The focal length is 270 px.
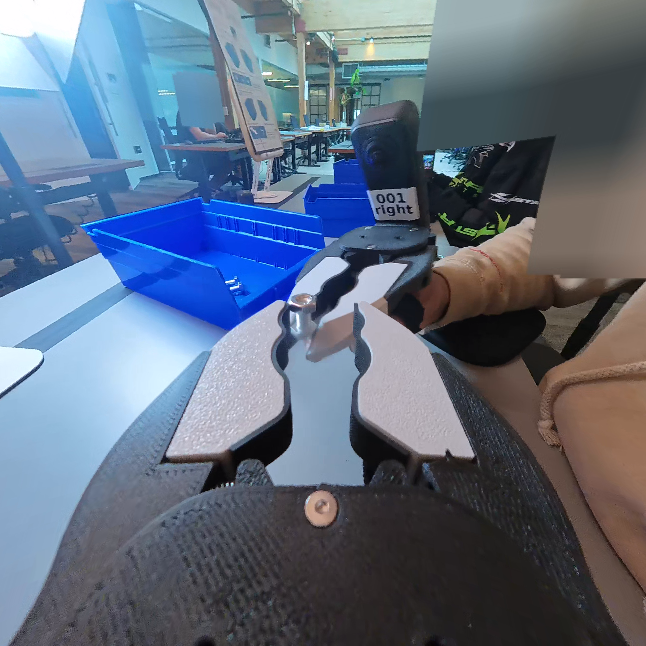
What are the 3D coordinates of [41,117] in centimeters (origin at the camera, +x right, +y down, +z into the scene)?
(-334.3, -244.3, 322.3)

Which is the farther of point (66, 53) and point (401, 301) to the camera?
point (66, 53)

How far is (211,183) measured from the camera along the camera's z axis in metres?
3.523

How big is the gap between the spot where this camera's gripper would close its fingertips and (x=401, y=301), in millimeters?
66

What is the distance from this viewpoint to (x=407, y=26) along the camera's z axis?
4984 millimetres

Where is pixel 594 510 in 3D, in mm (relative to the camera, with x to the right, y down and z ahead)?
(190, 131, 190)

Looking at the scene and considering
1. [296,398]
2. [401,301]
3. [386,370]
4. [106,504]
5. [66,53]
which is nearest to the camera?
[106,504]

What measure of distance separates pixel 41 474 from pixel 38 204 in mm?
568

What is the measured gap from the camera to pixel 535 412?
0.856 feet

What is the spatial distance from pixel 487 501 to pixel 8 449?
0.357m

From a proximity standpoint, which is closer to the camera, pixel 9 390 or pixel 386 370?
pixel 386 370

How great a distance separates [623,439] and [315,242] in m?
0.403

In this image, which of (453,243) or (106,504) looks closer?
(106,504)

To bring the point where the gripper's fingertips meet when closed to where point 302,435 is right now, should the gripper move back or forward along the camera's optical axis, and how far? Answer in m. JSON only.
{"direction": "forward", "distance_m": 0.098}

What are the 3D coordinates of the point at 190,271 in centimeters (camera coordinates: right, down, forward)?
(-15.4, -6.0, 31.3)

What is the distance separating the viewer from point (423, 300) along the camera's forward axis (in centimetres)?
25.6

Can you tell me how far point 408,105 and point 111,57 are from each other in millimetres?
6550

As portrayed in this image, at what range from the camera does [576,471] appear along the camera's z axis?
0.205 m

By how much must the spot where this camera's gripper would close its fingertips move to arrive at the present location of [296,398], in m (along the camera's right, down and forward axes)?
(-0.026, 0.085, 0.130)

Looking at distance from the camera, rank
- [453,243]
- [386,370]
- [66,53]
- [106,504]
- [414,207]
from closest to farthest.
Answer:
[106,504] → [386,370] → [414,207] → [66,53] → [453,243]

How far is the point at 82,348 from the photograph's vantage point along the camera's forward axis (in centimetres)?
33.5

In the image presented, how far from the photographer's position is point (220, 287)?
0.300 meters

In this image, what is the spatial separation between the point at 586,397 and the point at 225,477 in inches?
10.63

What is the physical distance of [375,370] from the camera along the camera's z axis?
87 mm

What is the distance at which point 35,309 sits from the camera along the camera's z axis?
401mm

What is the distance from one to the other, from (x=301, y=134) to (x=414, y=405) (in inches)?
217.94

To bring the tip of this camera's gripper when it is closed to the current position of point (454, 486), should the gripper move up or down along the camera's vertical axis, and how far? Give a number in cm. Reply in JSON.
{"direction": "down", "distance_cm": 4.3}
